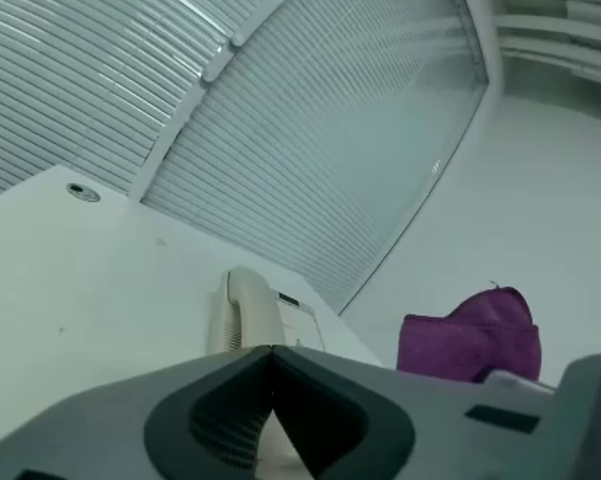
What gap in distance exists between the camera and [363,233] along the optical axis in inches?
38.57

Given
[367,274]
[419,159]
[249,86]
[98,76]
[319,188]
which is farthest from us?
[367,274]

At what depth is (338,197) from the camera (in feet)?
2.625

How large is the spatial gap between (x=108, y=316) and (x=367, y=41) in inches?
36.44

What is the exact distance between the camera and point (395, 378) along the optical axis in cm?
6.9

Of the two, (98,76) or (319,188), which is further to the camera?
(319,188)

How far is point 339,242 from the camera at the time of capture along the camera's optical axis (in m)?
0.927

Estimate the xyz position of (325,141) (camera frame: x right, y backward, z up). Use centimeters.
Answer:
(8.2, -66.2, 31.1)

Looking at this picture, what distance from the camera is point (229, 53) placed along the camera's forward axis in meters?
0.396

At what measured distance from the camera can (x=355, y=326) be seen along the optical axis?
3.674 ft

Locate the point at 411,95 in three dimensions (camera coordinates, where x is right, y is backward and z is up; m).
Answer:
(0.454, -0.747, 0.574)

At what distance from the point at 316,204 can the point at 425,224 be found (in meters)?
0.675

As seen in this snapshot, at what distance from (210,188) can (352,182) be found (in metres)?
0.513

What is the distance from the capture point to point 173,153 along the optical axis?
45.9 centimetres

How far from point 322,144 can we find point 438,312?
0.881 meters

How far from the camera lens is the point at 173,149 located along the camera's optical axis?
17.85 inches

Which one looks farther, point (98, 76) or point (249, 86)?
point (249, 86)

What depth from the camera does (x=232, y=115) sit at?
0.489m

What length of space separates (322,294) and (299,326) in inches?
28.93

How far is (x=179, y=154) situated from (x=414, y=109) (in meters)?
0.897

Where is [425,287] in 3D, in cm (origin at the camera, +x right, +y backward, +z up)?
(60.2, -98.4, -22.6)

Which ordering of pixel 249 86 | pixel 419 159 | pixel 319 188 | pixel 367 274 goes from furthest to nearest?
pixel 367 274 > pixel 419 159 > pixel 319 188 > pixel 249 86

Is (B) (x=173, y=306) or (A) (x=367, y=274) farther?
(A) (x=367, y=274)
